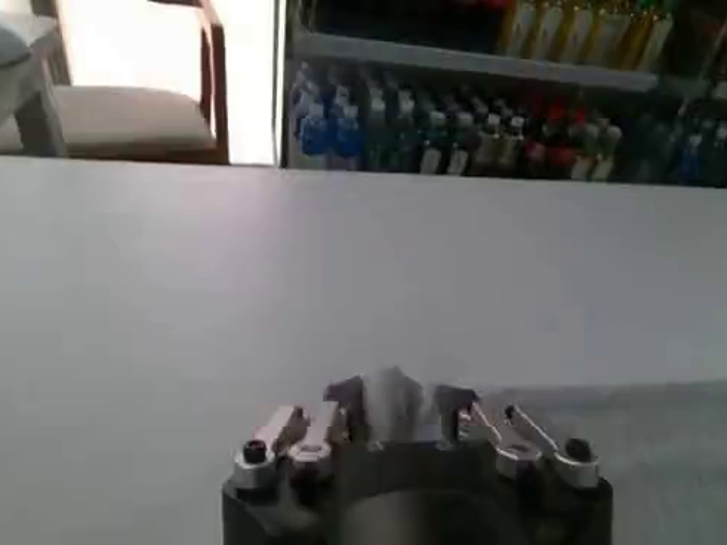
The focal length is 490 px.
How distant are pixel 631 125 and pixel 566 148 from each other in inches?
8.88

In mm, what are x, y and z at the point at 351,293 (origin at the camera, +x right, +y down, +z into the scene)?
(-7, 13, 287)

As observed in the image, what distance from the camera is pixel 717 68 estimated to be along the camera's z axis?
109.7cm

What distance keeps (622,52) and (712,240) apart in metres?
0.96

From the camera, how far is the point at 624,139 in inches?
52.63

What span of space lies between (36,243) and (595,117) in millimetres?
1389

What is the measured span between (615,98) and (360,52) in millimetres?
770

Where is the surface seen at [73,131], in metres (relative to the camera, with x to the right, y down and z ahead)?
(-0.606, -0.295, 1.026)

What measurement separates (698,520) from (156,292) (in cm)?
27.8

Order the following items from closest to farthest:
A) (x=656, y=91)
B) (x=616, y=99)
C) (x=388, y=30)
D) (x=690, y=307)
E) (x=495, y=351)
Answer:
(x=495, y=351) < (x=690, y=307) < (x=388, y=30) < (x=656, y=91) < (x=616, y=99)

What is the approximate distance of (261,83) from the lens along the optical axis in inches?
62.18

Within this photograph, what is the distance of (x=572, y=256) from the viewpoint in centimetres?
35.2

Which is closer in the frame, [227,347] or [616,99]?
[227,347]

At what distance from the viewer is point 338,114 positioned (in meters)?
1.13

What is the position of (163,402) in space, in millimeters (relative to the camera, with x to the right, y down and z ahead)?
(-87, 57, 213)

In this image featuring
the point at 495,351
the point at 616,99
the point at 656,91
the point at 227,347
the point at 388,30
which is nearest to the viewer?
the point at 227,347

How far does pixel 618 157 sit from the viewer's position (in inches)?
53.34

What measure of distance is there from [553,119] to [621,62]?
19.6 centimetres

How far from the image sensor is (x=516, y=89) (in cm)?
132.1

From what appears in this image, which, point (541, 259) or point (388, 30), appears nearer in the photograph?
point (541, 259)

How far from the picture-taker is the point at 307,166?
1.18 meters

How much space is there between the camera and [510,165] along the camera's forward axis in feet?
4.11

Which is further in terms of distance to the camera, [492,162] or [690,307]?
[492,162]
